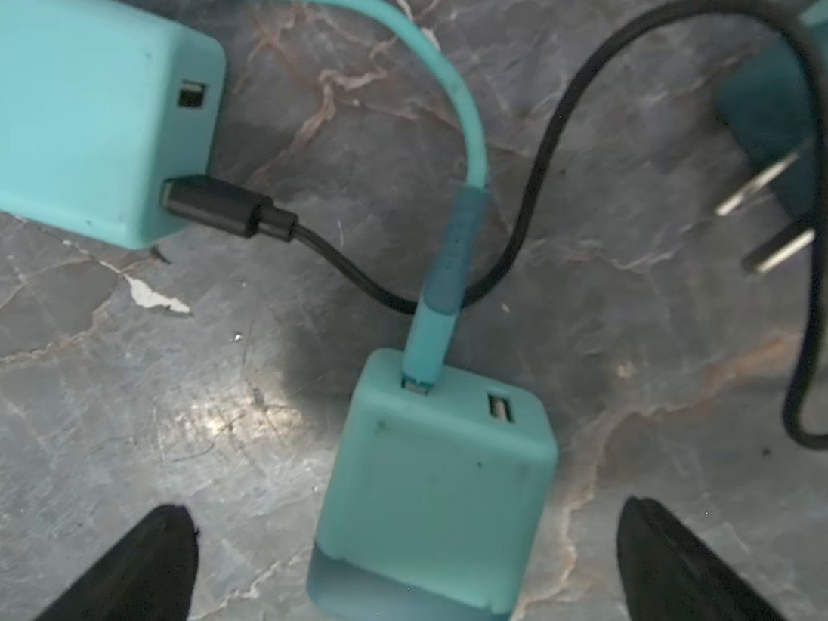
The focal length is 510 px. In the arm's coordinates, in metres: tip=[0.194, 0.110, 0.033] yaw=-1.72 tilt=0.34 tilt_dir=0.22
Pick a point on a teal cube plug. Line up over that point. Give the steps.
Teal cube plug: pixel (449, 455)
Going straight down, the gripper lands at: (400, 526)
Offset right in the image ≈ 0.009 m
Offset up in the image ≈ 0.014 m
Image right, in the arm's axes = (cos(yaw), sin(yaw)) = (cos(-1.72), sin(-1.72)) = (-0.149, -0.989)
Image up, in the arm's axes = (-sin(yaw), cos(yaw)) = (0.989, -0.149)
Move = offset right · image right + offset up · image up = 0.009 · (-0.149, -0.989) + 0.014 · (0.989, -0.149) = (0.013, -0.011) m
Target = tip + move = (0.194, 0.110) + (0.013, -0.011) = (0.207, 0.099) m
Length of the move = √(0.013² + (-0.011)²) = 0.017 m
Already lined up (within 0.02 m)? 0.017 < 0.02, so yes
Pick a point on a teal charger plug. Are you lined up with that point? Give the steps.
Teal charger plug: pixel (71, 87)
Going straight down, the gripper lands at: (400, 526)
Offset right in the image ≈ -0.057 m
Offset up in the image ≈ 0.074 m
Image right, in the arm's axes = (cos(yaw), sin(yaw)) = (cos(-1.72), sin(-1.72)) = (-0.149, -0.989)
Image up, in the arm's axes = (-sin(yaw), cos(yaw)) = (0.989, -0.149)
Move = offset right · image right + offset up · image up = -0.057 · (-0.149, -0.989) + 0.074 · (0.989, -0.149) = (0.082, 0.045) m
Target = tip + move = (0.194, 0.110) + (0.082, 0.045) = (0.276, 0.155) m
Length of the move = √(0.082² + 0.045²) = 0.094 m
Lined up (within 0.02 m)? 0.094 ≥ 0.02, so no
